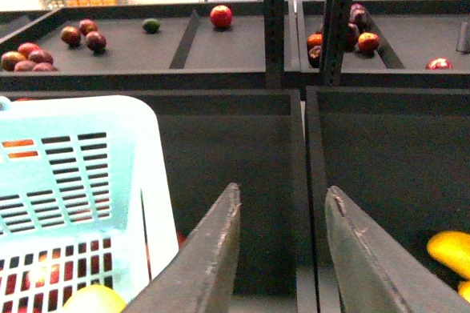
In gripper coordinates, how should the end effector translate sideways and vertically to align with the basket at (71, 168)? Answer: 21.6 centimetres left, 15.1 centimetres down
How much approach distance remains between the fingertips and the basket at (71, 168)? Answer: 20.7 centimetres
